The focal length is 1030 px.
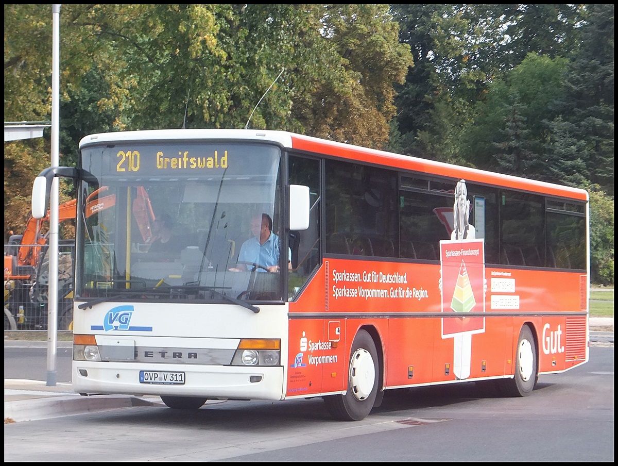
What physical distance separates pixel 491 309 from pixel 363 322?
3714mm

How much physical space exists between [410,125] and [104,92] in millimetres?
27454

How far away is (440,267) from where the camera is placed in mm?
13836

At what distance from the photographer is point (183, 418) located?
483 inches

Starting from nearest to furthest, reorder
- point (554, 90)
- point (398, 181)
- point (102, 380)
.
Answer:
point (102, 380) < point (398, 181) < point (554, 90)

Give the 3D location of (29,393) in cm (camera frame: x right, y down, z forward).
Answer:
(-369, 211, 1359)

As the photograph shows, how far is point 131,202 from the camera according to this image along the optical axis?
1103 cm

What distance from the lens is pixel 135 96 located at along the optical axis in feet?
94.5

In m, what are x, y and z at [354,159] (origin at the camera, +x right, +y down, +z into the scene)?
(0.53, -0.86, 12.08)

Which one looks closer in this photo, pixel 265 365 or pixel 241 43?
pixel 265 365

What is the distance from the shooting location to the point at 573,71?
64125mm

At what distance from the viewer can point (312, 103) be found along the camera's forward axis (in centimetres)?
4203

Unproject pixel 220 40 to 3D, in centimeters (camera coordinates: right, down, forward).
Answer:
(-237, -514, 2756)

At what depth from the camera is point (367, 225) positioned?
12234mm

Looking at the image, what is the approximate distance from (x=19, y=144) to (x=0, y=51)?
1408 centimetres

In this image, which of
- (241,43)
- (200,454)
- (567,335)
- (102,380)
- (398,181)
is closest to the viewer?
(200,454)

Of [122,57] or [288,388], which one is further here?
[122,57]

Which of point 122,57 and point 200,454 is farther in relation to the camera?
point 122,57

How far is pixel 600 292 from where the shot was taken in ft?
172

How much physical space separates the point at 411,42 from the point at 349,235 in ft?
187

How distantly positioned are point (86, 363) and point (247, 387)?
189 centimetres

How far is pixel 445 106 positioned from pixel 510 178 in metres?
50.8

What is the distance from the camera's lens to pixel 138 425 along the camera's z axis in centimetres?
1131
